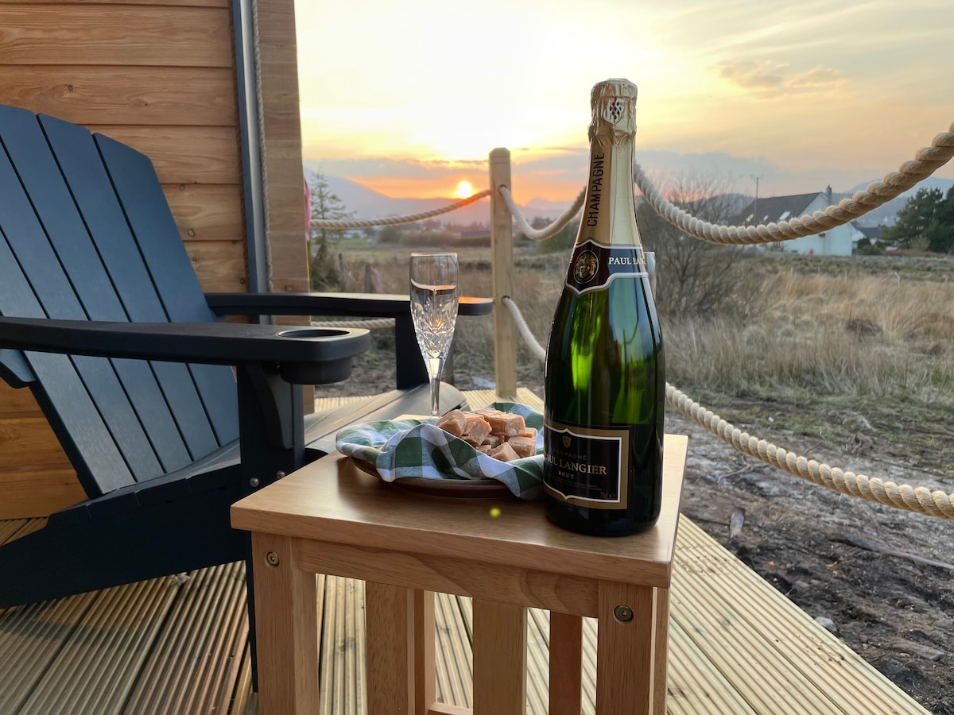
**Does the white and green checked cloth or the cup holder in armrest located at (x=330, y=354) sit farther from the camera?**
cup holder in armrest

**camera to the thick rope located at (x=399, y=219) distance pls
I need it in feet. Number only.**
9.3

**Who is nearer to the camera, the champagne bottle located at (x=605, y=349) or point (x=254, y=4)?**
champagne bottle located at (x=605, y=349)

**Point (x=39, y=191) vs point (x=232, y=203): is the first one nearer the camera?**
Yes

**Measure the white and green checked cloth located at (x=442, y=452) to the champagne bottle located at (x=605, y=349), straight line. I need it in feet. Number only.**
0.5

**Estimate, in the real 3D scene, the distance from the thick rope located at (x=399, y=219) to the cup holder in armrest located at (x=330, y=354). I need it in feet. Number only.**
6.5

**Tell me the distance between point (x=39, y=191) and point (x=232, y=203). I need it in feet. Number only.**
1.4

